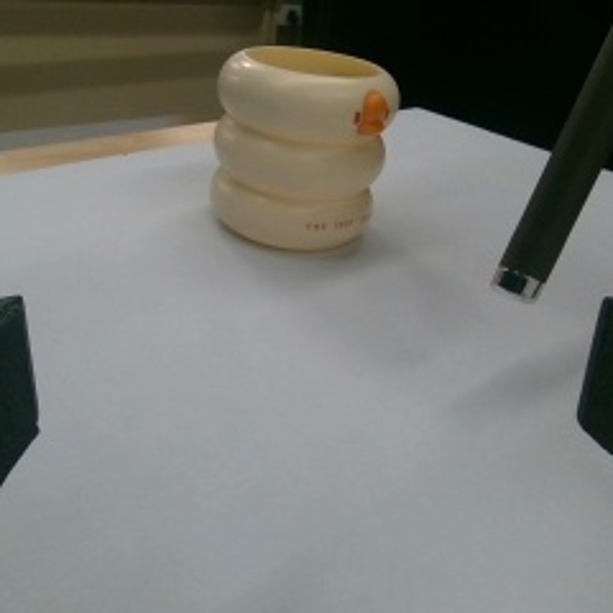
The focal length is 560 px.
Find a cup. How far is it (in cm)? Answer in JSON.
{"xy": [300, 154], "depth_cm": 29.5}
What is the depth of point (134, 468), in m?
0.190
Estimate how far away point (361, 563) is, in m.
0.170
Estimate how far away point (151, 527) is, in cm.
17.2
